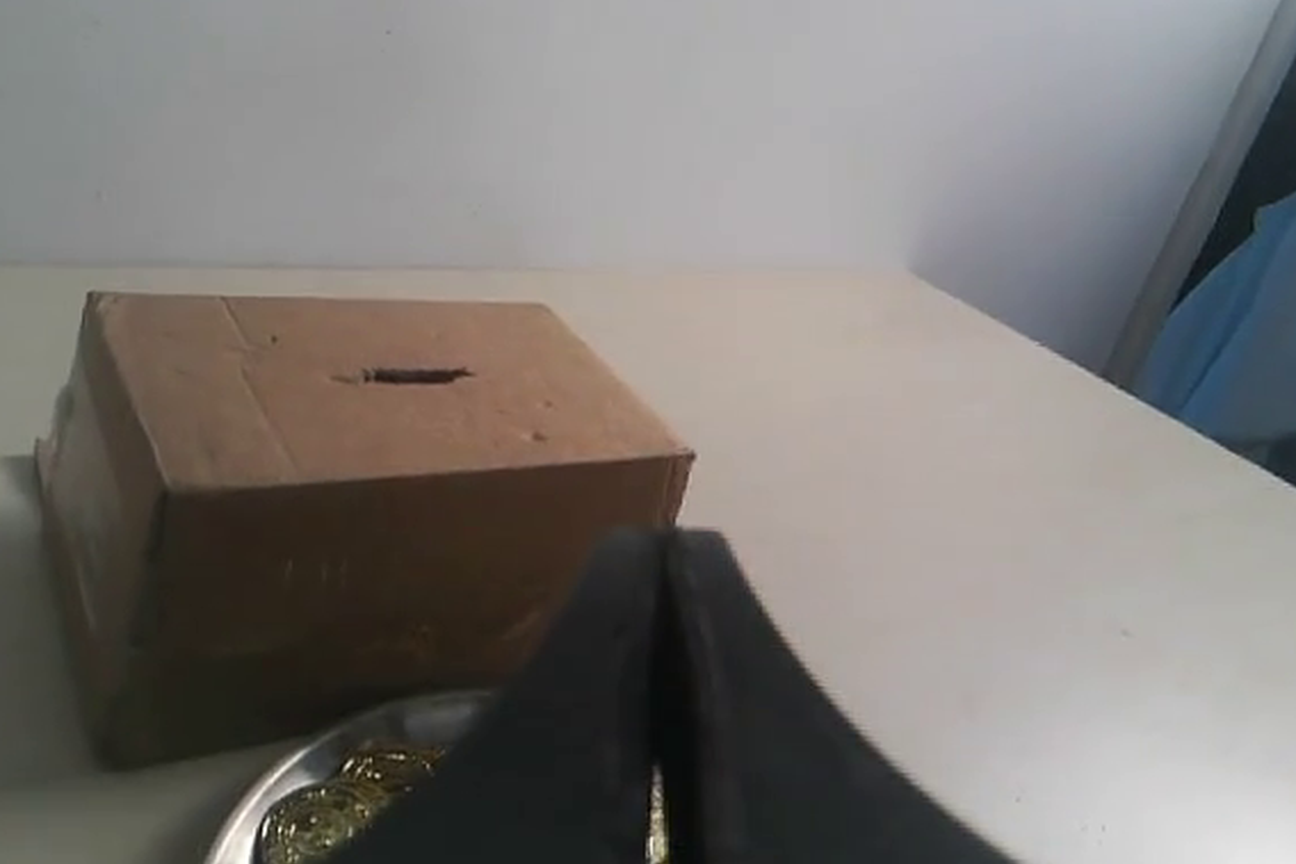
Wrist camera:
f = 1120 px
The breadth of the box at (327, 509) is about 6.1 inches.
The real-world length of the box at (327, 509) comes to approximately 8.9 inches.
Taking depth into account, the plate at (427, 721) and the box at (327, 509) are 3.7 inches apart.
